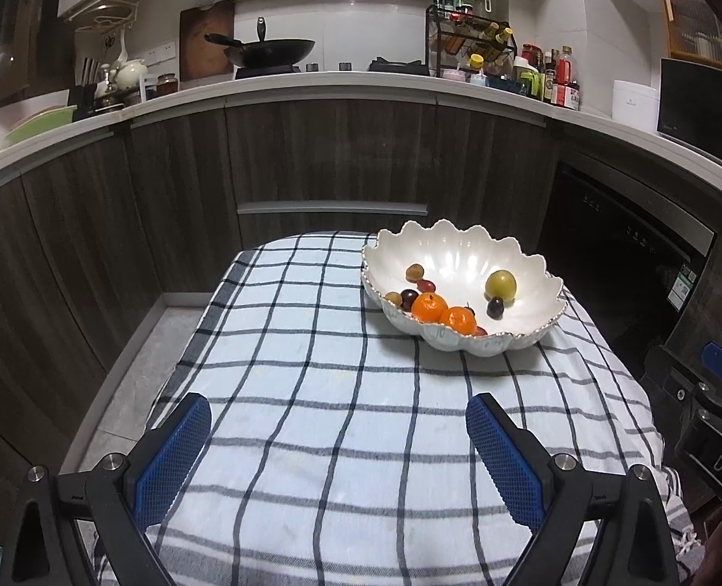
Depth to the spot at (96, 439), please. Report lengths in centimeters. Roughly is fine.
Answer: 61 cm
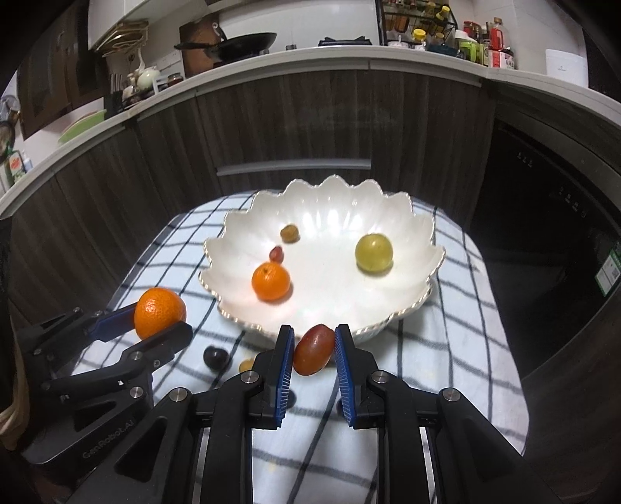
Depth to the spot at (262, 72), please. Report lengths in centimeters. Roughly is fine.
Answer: 55 cm
